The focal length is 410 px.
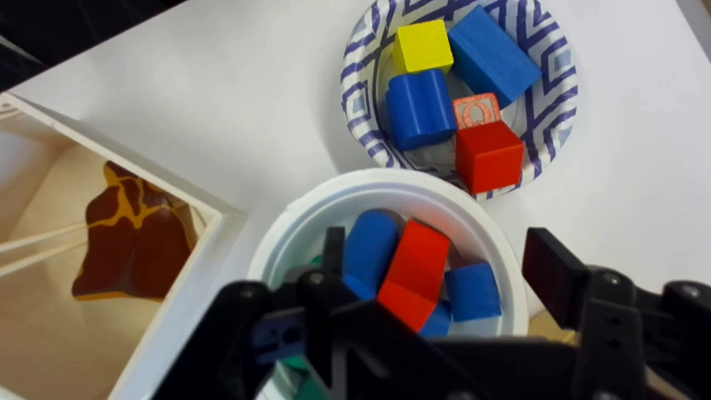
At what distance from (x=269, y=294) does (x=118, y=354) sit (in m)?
0.206

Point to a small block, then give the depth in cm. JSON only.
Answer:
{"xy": [477, 110], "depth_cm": 25.9}

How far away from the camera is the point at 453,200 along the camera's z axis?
219mm

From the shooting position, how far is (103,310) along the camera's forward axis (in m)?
0.264

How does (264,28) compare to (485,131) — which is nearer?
(485,131)

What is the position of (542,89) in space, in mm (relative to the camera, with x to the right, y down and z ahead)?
(123, -75, 273)

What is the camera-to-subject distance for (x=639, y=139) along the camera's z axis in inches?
11.74

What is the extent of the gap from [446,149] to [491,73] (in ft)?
0.188

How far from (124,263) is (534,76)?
274mm

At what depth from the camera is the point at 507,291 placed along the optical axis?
21.3 centimetres

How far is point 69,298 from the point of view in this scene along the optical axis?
264 mm

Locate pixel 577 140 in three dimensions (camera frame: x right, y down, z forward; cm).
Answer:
(15.8, -4.4, 29.5)

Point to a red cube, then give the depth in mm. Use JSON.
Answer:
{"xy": [488, 159], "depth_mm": 230}

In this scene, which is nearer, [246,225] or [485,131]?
[485,131]

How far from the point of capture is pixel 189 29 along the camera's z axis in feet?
0.926

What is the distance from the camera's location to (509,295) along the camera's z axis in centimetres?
21.2

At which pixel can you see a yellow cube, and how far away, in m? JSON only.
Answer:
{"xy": [422, 48], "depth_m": 0.253}

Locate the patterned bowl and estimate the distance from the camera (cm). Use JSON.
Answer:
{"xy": [557, 62], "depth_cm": 26.3}

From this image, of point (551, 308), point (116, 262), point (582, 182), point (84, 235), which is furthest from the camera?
point (582, 182)

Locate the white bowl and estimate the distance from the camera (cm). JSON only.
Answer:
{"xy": [389, 176], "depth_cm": 22.0}

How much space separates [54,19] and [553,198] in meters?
0.362

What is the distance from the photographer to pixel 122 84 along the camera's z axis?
278 millimetres

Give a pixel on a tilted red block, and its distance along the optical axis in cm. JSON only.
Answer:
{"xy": [419, 260], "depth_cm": 21.6}
